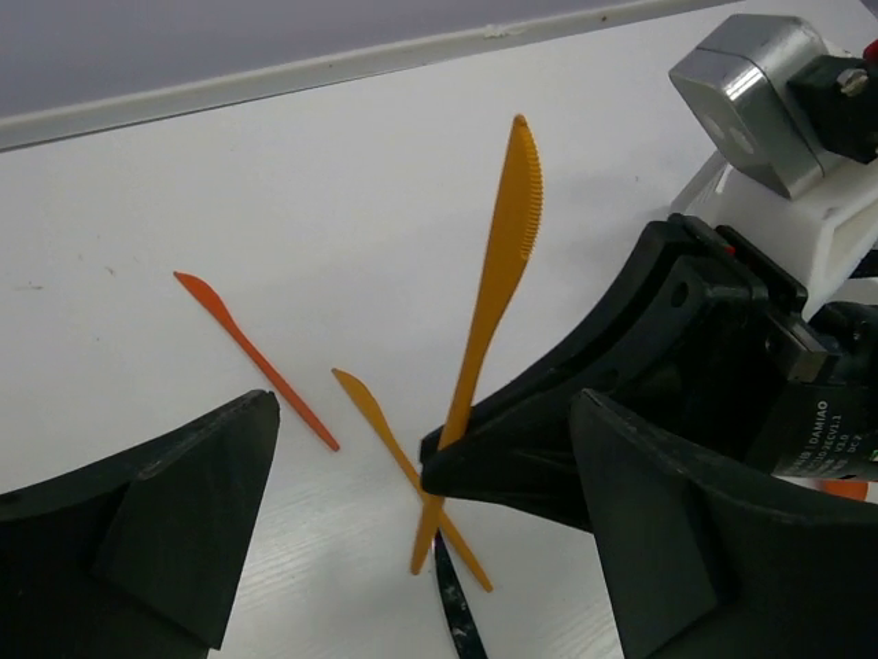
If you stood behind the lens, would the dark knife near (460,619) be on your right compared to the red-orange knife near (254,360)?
Yes.
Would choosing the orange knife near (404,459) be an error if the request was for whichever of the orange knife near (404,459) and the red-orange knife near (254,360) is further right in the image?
No.
